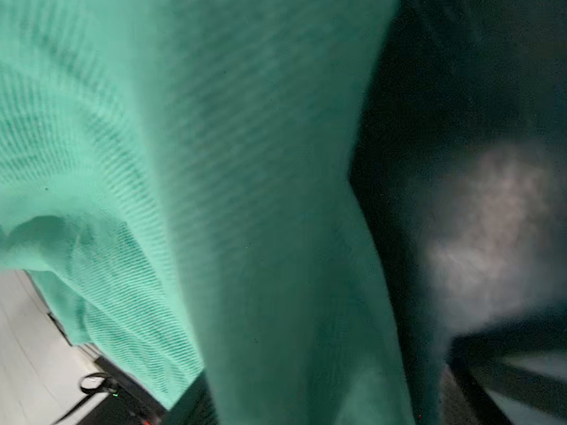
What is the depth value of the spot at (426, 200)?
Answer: ~2.9 inches.
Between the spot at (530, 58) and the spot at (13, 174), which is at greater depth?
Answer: The spot at (13, 174).
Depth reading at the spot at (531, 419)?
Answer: ~3.1 inches.
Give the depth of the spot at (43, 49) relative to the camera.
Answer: ~2.5 inches.
